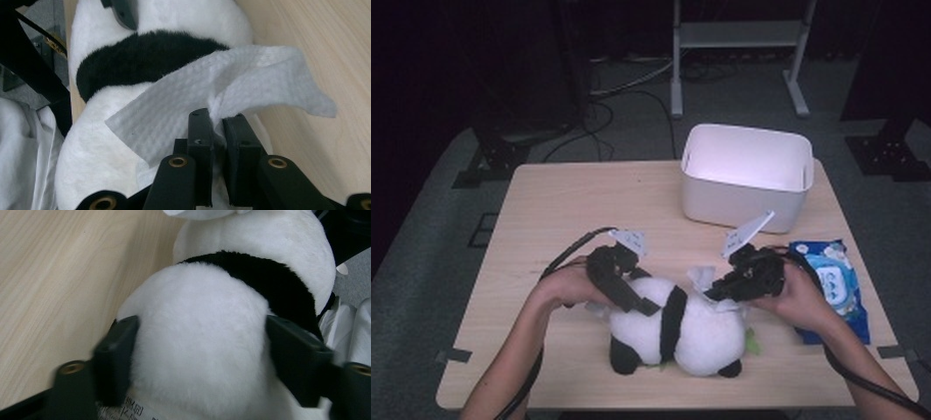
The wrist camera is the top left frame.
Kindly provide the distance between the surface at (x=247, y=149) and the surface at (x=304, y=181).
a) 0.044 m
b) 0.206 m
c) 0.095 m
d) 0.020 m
d)
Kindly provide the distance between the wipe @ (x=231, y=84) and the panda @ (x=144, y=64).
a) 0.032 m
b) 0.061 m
b)
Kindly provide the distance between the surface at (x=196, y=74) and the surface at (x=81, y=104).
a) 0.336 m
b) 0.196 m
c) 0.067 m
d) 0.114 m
b)
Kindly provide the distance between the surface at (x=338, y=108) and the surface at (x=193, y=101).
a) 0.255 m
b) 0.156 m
b)
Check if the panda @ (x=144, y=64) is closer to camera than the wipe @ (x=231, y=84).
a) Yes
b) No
b)
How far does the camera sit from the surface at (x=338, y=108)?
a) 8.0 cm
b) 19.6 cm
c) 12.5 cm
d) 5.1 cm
b)
